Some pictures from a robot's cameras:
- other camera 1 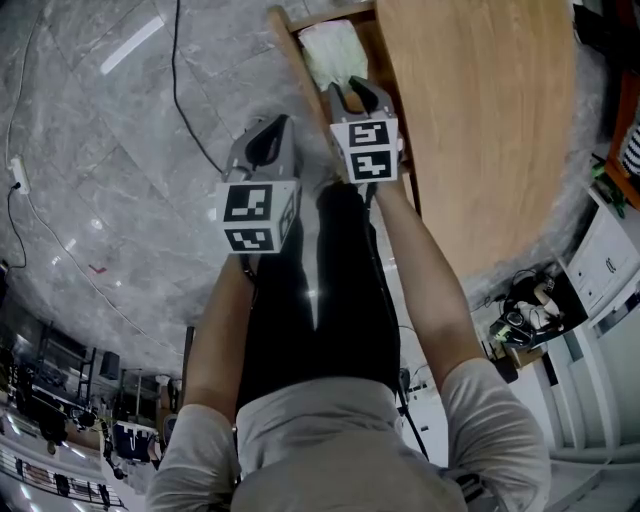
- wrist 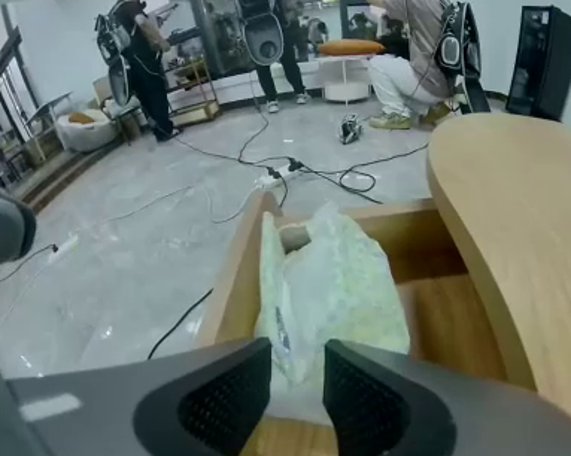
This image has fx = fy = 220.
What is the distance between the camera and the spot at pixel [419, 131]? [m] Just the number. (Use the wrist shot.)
1.27

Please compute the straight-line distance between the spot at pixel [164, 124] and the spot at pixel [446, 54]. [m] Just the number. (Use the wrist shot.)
2.41

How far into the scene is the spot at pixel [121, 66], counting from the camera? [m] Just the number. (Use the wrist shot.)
1.52

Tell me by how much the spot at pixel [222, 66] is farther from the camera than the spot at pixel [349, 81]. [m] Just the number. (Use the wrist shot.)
0.73

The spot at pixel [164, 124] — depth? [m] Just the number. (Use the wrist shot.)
2.07

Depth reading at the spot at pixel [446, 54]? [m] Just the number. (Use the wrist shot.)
0.84

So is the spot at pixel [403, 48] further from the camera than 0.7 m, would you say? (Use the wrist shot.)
Yes

